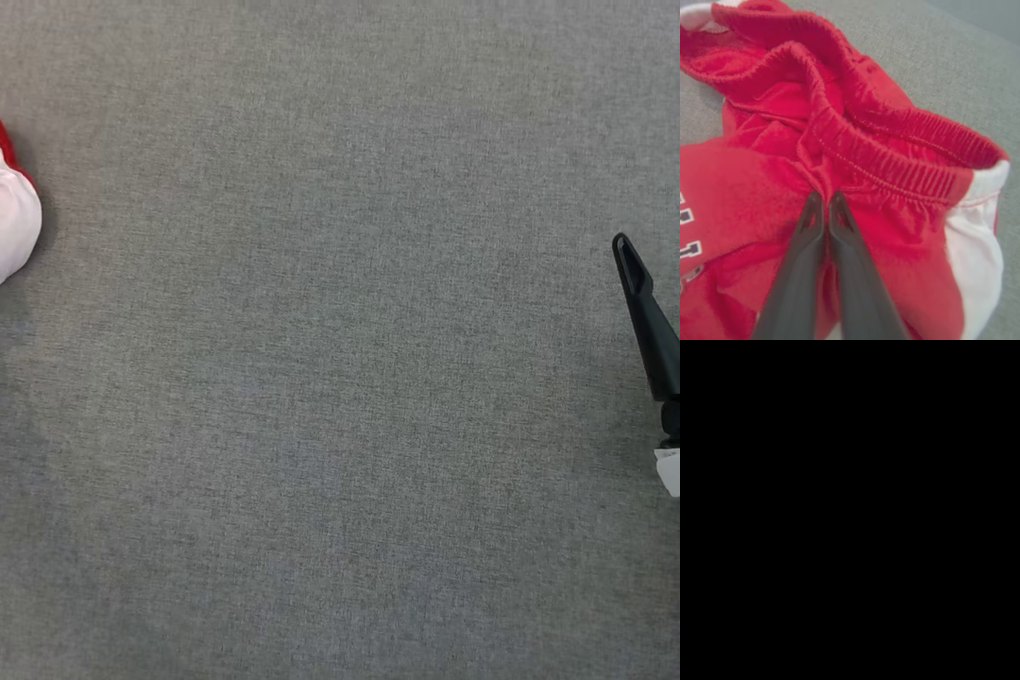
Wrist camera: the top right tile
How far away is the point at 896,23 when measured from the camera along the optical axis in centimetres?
22.5

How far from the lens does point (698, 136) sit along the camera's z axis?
143 mm

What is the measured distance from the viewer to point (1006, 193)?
16.7 cm

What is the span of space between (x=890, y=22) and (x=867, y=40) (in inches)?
1.61

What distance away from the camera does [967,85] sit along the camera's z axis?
8.04 inches

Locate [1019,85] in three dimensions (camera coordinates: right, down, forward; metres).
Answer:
(0.152, -0.076, 0.219)

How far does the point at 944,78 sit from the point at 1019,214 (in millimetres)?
120

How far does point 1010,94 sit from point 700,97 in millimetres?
249

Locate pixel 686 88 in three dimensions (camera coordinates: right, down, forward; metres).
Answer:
(-0.115, -0.058, 0.154)

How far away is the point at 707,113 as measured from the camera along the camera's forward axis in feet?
0.495

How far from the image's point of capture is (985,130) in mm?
186

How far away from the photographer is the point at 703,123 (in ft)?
0.485

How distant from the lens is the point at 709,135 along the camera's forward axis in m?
0.145

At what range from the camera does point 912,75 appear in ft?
0.639

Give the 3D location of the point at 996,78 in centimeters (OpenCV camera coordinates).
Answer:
(13.0, -8.1, 21.6)
